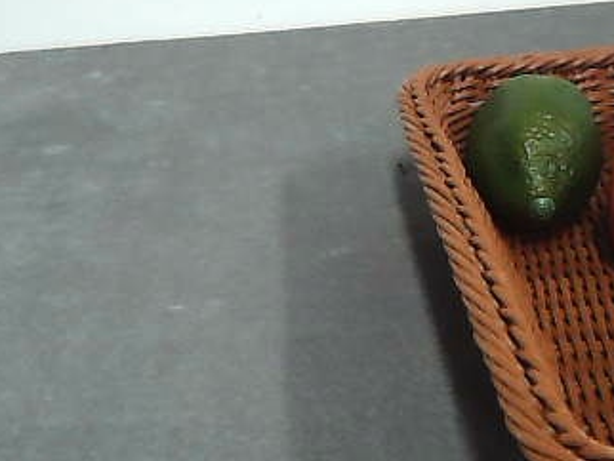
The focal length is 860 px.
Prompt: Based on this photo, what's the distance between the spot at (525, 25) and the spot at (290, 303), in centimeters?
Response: It comes to 40.0 cm.

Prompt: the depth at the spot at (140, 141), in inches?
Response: 21.0 in or so.

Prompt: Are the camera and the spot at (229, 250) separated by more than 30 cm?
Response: Yes.

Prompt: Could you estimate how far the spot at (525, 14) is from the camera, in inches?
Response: 27.9 in, roughly.

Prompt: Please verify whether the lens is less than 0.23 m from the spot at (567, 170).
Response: No.

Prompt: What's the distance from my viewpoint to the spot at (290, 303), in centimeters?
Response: Roughly 36.9 cm from the viewpoint.

